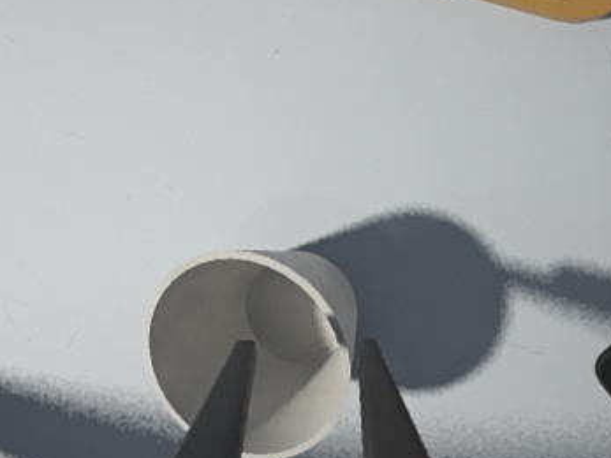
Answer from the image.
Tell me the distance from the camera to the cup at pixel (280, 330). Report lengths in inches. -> 11.1 inches
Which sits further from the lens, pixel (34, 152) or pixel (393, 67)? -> Pixel (34, 152)
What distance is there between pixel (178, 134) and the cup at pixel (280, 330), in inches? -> 4.5 inches
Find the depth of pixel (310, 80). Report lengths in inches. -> 10.4 inches
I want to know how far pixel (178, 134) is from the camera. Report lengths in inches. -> 11.4 inches
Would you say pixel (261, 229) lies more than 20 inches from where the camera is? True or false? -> False
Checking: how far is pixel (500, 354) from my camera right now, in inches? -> 10.0 inches
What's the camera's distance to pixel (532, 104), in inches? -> 9.3 inches
